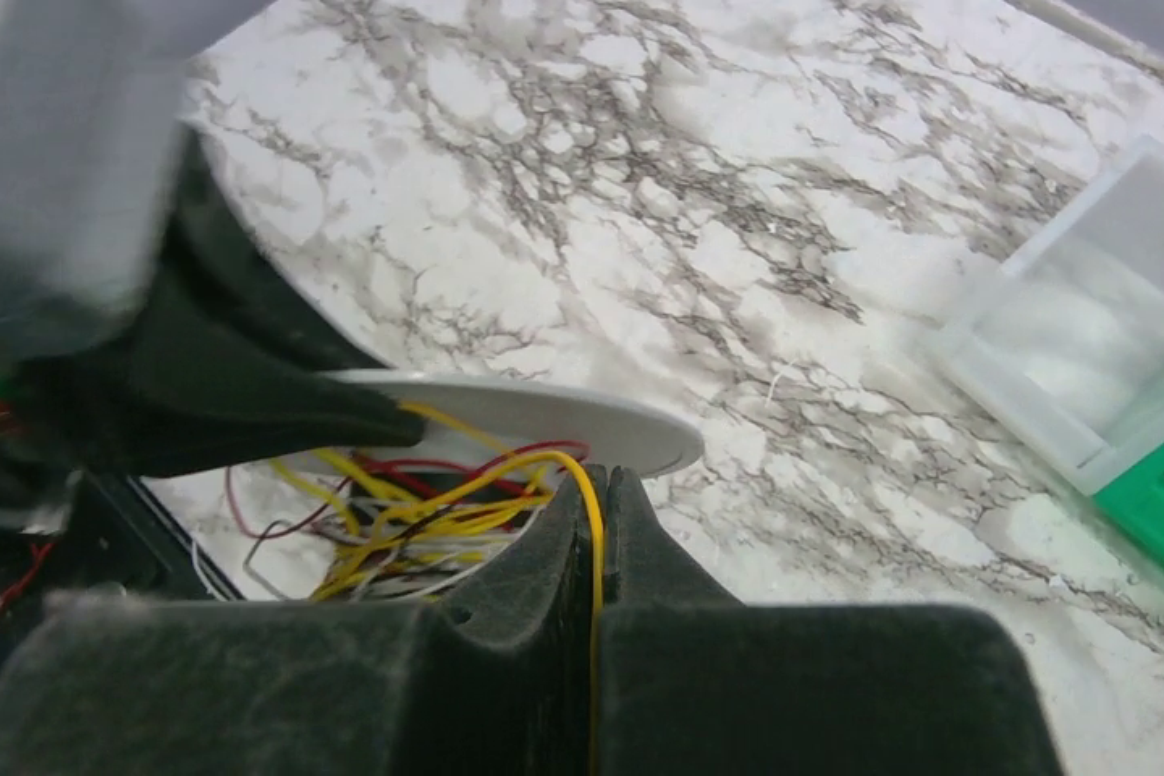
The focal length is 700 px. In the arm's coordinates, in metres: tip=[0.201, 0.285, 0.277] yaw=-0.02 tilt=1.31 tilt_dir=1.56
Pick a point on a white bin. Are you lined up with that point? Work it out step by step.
White bin: pixel (1100, 340)
Going straight down, the gripper lands at: (638, 626)
Offset right in the image ≈ 0.298 m
Offset up in the image ≈ 0.173 m
Image right, in the arm's axes = (cos(yaw), sin(yaw)) = (cos(-0.02), sin(-0.02)) = (1.000, -0.020)
Image up, in the arm's axes = (-sin(yaw), cos(yaw)) = (0.020, 1.000)
Move = offset right × image right + offset up × image up = 0.298 × (1.000, -0.020) + 0.173 × (0.020, 1.000) = (0.301, 0.167) m
Goal = tip + move = (0.201, 0.285) + (0.301, 0.167) = (0.502, 0.452) m
Length of the move = √(0.301² + 0.167²) = 0.344 m
Lined up (within 0.02 m)? 0.344 ≥ 0.02, so no
